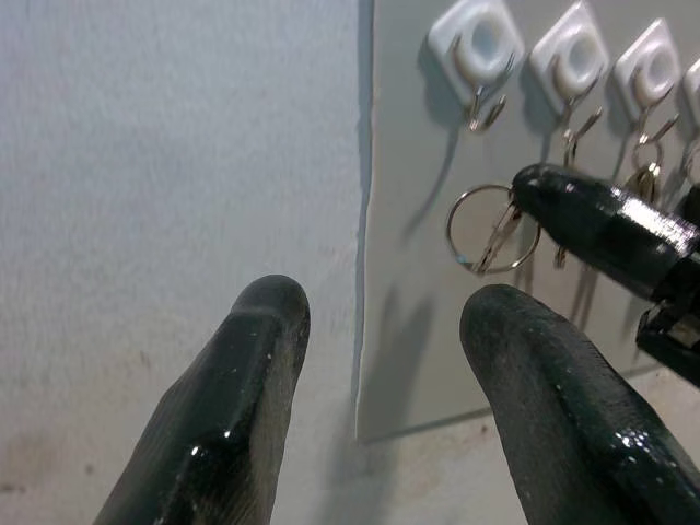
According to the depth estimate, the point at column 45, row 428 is 16.9 cm from the camera.
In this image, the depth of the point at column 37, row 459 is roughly 17.1 cm.
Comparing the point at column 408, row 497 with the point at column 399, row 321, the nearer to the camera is the point at column 399, row 321.
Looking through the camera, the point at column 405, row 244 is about 20.4 cm away.
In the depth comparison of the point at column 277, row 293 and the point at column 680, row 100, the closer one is the point at column 277, row 293.
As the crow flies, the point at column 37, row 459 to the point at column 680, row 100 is 34.9 cm.
